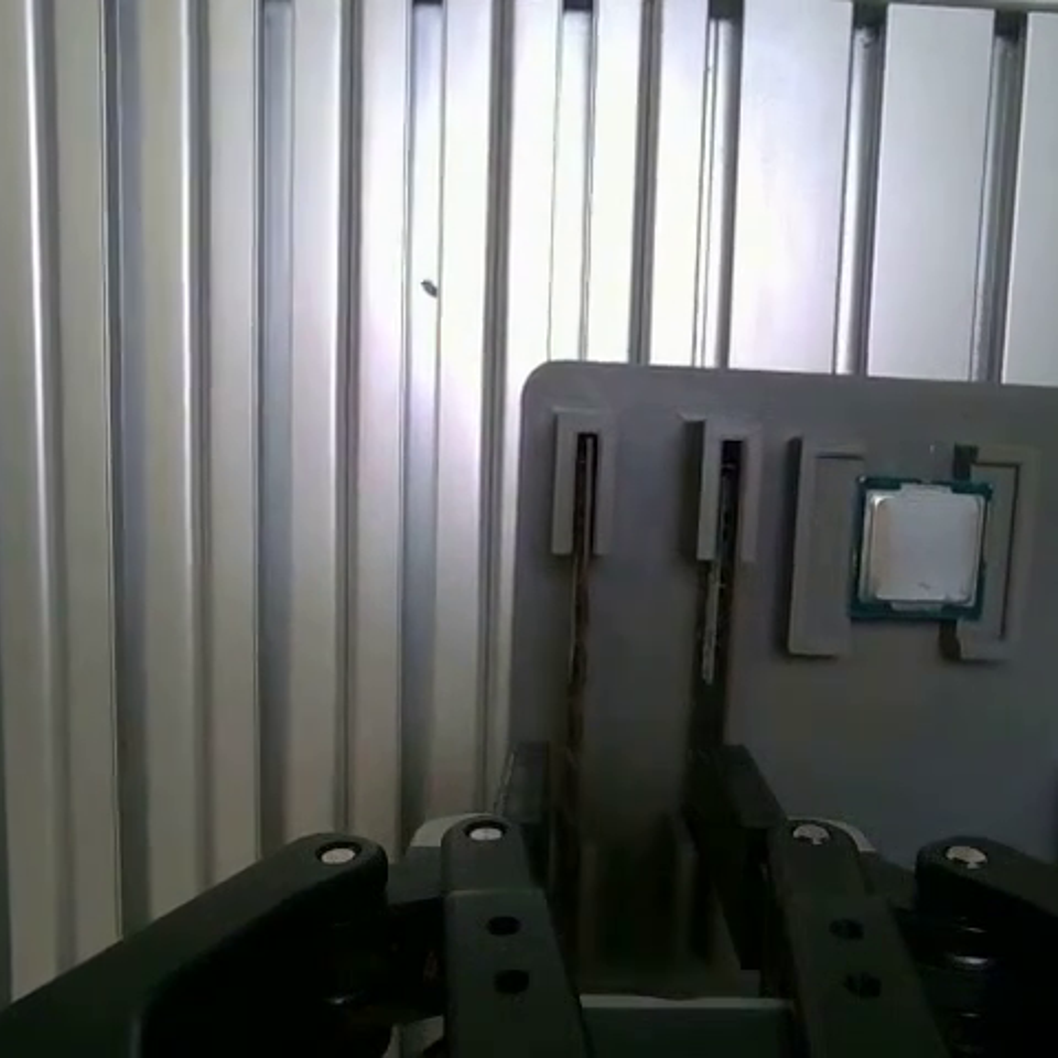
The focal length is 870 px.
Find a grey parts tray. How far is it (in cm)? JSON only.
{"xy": [920, 732], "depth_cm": 24.6}
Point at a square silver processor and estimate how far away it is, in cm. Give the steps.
Pixel: (920, 563)
Opposite edges: (916, 611), (925, 484)
Apparent span = √((925 - 916)² + (611 - 484)²) = 127 px
Physical span ≈ 3.4 cm
Depth = focal length · physical span / apparent span = 870 · 3.4 / 127 = 23.3 cm
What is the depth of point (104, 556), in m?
0.239
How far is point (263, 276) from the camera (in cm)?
23.4
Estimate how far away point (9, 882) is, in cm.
24.7
